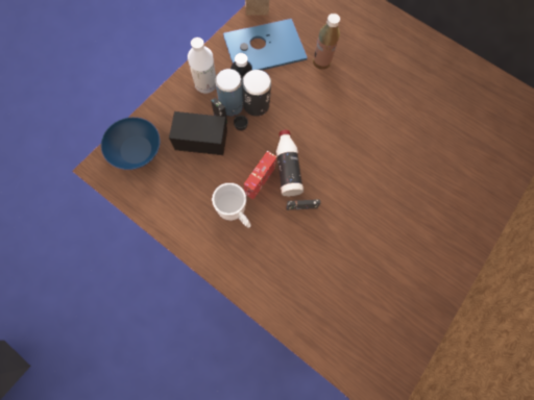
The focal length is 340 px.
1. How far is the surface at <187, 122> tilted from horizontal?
~0°.
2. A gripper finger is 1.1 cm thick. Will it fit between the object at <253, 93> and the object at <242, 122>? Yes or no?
Yes.
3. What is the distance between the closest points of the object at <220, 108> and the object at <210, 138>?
~0.9 cm.
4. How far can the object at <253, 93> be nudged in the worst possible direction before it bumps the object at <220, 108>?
~6.2 cm.
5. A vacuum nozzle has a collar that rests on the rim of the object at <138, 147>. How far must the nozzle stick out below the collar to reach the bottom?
~4.1 cm.
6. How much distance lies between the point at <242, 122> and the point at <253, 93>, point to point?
~11.2 cm.
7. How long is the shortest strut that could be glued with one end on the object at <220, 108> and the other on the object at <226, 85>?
~1.1 cm.
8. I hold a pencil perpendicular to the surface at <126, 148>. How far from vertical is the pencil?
~1°.
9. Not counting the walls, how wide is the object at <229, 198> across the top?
~7.3 cm.
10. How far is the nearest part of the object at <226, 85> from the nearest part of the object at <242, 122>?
~1.2 cm.
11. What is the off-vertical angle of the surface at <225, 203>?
~89°.
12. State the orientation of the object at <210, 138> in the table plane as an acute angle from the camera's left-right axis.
~6°.
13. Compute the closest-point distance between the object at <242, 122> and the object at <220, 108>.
~1.7 cm.
